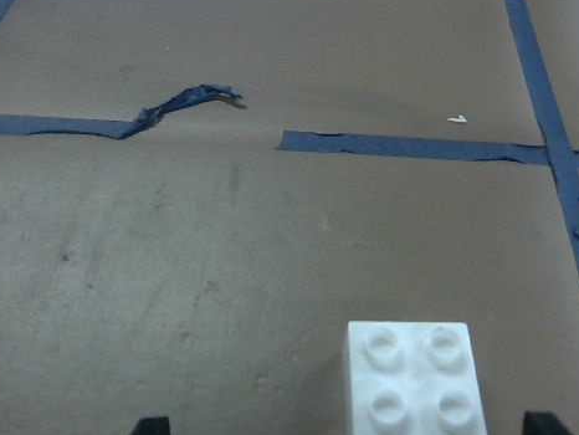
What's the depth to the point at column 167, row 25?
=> 26.1 cm
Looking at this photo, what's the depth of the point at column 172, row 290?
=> 17.9 cm
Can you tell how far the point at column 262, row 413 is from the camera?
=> 15.6 cm
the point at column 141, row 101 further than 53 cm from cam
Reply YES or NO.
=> NO
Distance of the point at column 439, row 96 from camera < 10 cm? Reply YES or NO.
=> NO
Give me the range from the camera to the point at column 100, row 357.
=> 16.6 cm
